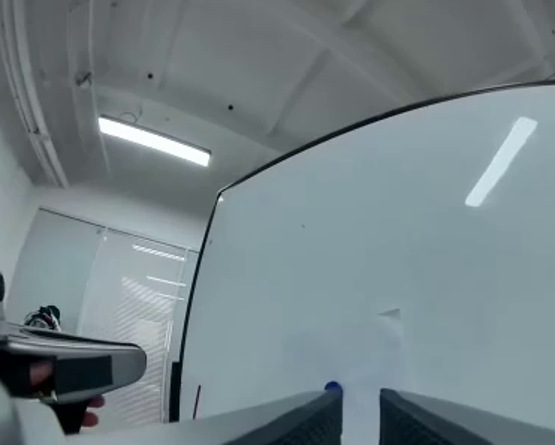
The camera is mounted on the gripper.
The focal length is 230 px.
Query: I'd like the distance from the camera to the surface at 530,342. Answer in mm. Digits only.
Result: 123
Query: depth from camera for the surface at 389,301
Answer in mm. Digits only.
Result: 277
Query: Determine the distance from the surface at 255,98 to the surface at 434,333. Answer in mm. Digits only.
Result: 3194
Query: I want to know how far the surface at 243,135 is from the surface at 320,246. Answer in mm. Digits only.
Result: 3034
